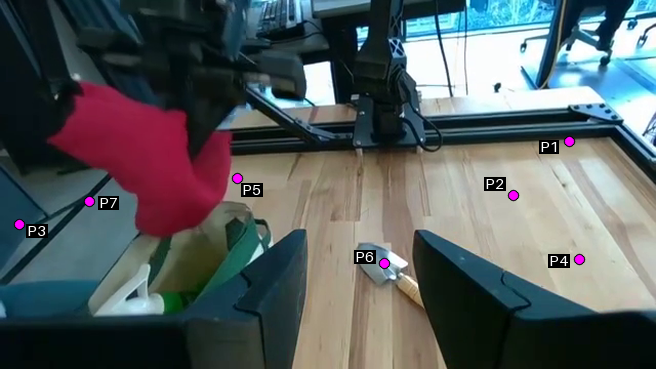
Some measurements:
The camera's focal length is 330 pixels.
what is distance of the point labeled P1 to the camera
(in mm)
549 millimetres
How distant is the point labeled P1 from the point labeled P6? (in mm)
396 millimetres
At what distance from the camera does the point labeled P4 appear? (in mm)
382 millimetres
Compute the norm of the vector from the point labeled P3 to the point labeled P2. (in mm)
2506 millimetres
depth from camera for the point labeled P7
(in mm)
2120 millimetres
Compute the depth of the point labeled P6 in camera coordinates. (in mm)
408 millimetres
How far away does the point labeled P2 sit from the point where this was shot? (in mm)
476 millimetres
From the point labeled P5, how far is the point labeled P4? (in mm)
520 millimetres
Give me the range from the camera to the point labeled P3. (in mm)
1883 millimetres
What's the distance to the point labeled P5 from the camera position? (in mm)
602 millimetres
